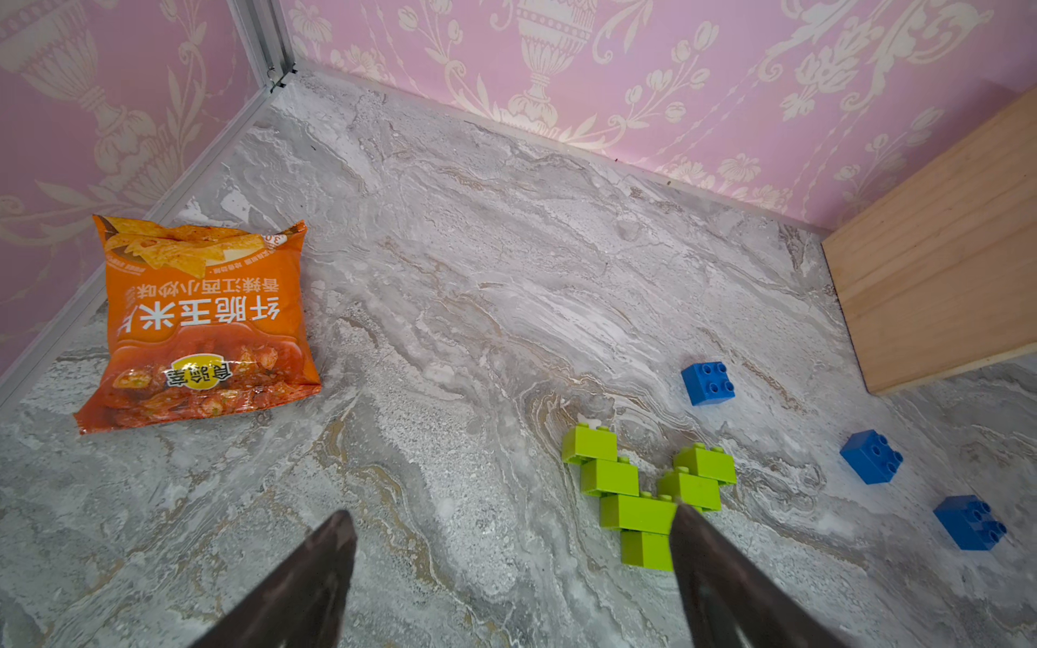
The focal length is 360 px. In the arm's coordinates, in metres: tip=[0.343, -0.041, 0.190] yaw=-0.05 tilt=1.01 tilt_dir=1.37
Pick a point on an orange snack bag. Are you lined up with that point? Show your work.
Orange snack bag: at (201, 320)
Where the gripper would land, going straight down: (453, 536)
Offset right in the picture ≈ -0.172 m
Offset up in the picture ≈ 0.111 m
Picture right, in the arm's axes = (cos(yaw), sin(yaw)) = (cos(-0.05), sin(-0.05)) = (0.999, -0.050)
Picture up, in the arm's axes = (-sin(yaw), cos(yaw)) = (0.050, 0.999)
Move = offset right × picture right + offset up × picture up = -0.172 × (0.999, -0.050) + 0.111 × (0.050, 0.999) = (-0.166, 0.119) m
Target = tip + move = (0.343, -0.041) + (-0.166, 0.119) = (0.177, 0.078) m
Distance to move = √((-0.166)² + 0.119²) = 0.204 m
Lined up (within 0.02 m)? 0.204 ≥ 0.02, so no
